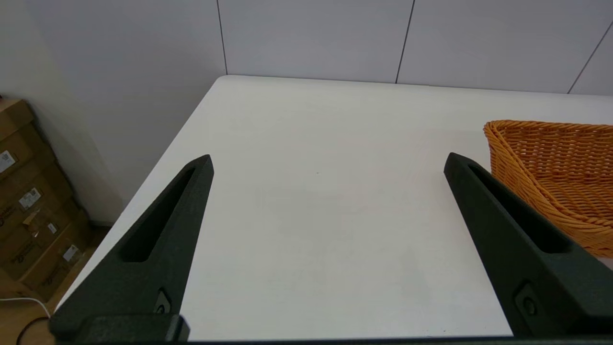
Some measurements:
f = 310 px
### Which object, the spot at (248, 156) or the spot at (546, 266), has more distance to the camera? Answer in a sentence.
Of the spot at (248, 156) and the spot at (546, 266), the one with the larger depth is the spot at (248, 156).

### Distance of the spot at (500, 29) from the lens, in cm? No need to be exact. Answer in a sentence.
The spot at (500, 29) lies at roughly 61 cm from the camera.

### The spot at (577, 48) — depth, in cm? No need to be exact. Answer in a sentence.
The z-distance from the camera to the spot at (577, 48) is 63 cm.

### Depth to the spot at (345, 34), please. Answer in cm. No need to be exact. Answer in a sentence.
The photo places the spot at (345, 34) at a depth of 63 cm.

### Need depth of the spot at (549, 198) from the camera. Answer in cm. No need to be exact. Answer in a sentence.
From where the picture was taken, the spot at (549, 198) is about 30 cm away.

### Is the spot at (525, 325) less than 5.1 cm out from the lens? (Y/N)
N

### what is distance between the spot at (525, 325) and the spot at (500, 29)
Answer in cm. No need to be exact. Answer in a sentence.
The real-world distance between the spot at (525, 325) and the spot at (500, 29) is approximately 71 cm.

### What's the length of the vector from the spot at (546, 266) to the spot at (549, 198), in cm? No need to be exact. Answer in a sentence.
Going straight from the spot at (546, 266) to the spot at (549, 198) covers 29 cm.

